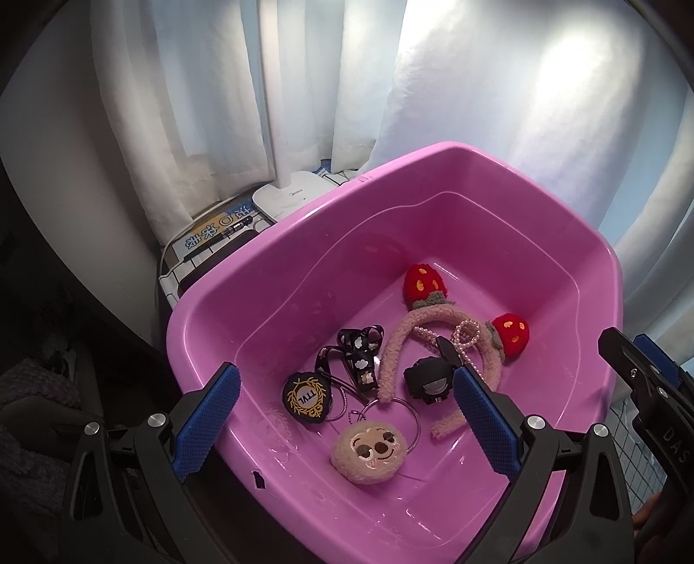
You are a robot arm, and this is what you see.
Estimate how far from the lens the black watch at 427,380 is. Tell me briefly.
24.0cm.
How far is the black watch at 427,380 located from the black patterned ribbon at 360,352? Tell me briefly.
It comes to 8.2cm.
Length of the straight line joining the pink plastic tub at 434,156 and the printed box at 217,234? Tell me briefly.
About 35.9cm, straight-line.
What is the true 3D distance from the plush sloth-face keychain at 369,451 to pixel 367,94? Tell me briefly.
49.1cm
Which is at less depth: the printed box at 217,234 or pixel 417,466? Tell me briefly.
Pixel 417,466, it seems.
